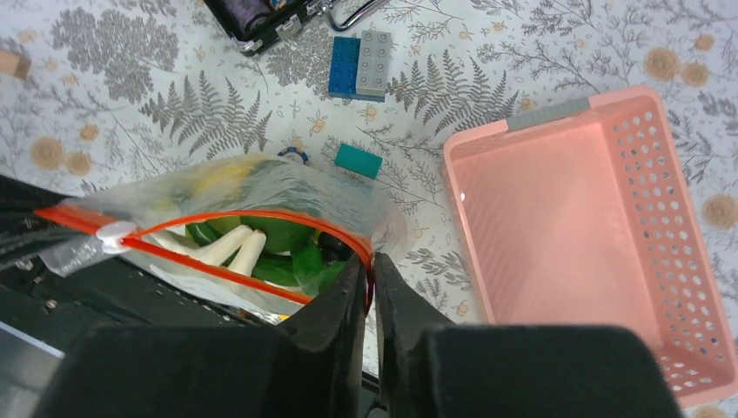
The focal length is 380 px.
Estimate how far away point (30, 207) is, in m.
0.18
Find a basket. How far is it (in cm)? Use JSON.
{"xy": [573, 208], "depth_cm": 42.5}
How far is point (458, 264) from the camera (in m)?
0.43
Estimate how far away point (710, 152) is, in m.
0.43
